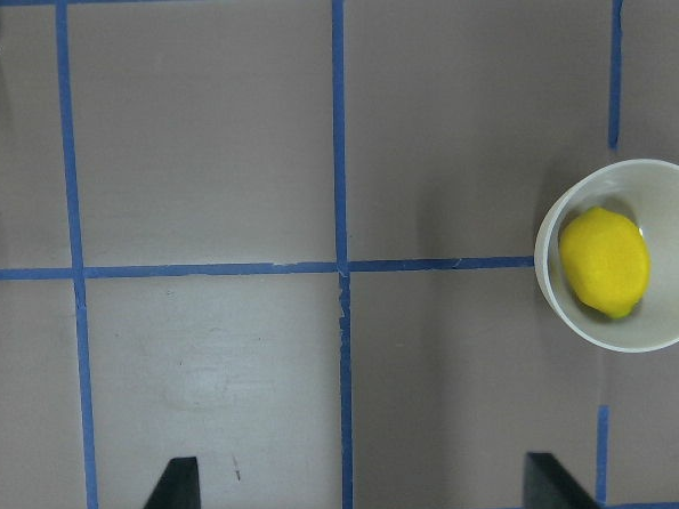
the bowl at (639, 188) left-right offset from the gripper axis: Right by 25.5 cm
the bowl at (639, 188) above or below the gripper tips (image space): Above
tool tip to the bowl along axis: 29.7 cm
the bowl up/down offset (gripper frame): Up by 9.8 cm
